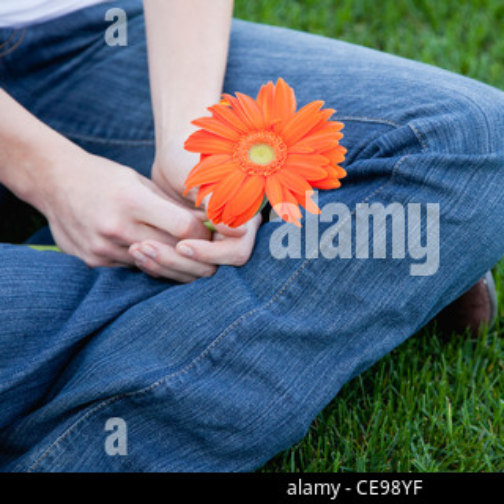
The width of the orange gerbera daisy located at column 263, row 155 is 10.2 cm.
